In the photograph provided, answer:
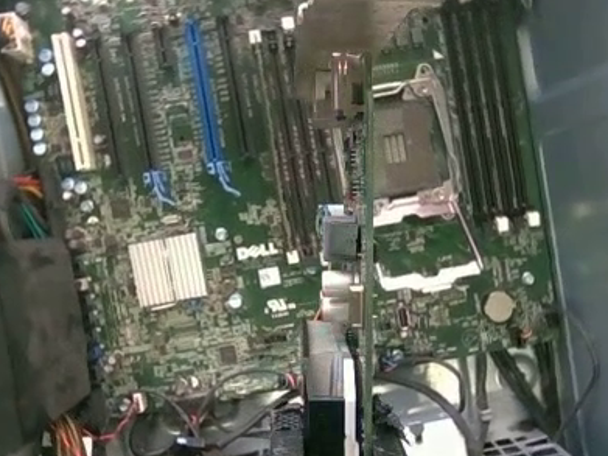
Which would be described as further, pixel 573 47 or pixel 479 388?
pixel 479 388

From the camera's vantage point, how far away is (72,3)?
394mm

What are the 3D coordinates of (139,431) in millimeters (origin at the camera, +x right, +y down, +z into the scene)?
(-108, 133, 396)

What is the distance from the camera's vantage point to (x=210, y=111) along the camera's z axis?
390 millimetres

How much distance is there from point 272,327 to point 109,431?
12.4 cm

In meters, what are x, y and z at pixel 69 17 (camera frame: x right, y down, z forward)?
(-0.150, -0.134, 0.393)

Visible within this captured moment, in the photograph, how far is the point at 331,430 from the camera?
129 millimetres

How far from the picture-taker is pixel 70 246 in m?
0.385

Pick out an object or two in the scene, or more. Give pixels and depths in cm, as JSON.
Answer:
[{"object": "Dell motherboard", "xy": [182, 266], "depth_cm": 39.1}]

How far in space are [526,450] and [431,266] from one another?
133 millimetres

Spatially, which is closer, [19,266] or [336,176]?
[19,266]

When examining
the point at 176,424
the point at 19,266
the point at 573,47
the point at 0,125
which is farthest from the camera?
the point at 176,424

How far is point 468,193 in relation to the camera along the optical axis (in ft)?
1.317

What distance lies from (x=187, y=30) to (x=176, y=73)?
0.028 meters

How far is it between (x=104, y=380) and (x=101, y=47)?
216 millimetres

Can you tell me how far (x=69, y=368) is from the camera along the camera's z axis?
34.5 centimetres

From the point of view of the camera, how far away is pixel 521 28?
15.68 inches

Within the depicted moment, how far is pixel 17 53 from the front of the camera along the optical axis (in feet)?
1.237
